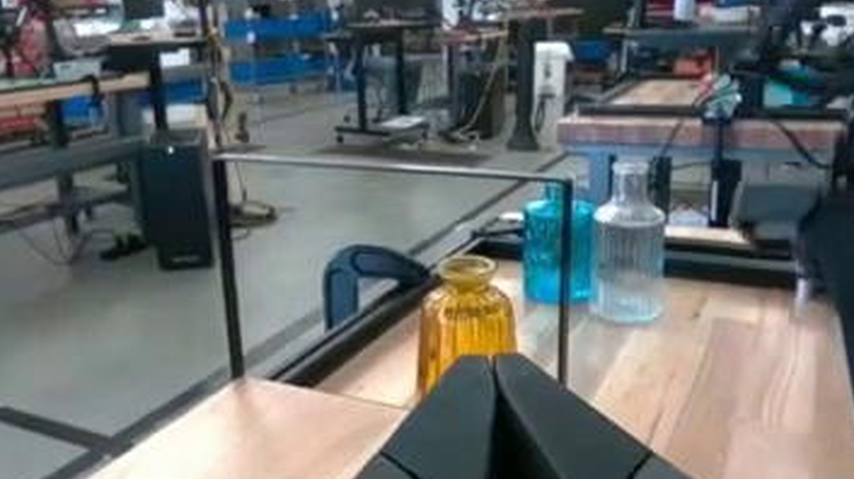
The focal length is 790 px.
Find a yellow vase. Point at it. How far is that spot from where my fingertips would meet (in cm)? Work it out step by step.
Where the fingertips would meet: pixel (498, 393), depth ≈ 11.0 cm
Yellow vase: pixel (465, 310), depth ≈ 45.3 cm
Ahead = object depth − fingertip depth = 45.3 − 11.0 = 34.3 cm
Right of the fingertips ≈ 1.3 cm
Down from the fingertips ≈ 1.2 cm
Straight-line distance = √(ahead² + right² + down²) = √(34.3² + 1.3² + 1.2²) = 34.3 cm
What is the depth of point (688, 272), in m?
0.75
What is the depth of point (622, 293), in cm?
65.3
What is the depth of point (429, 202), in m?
4.60
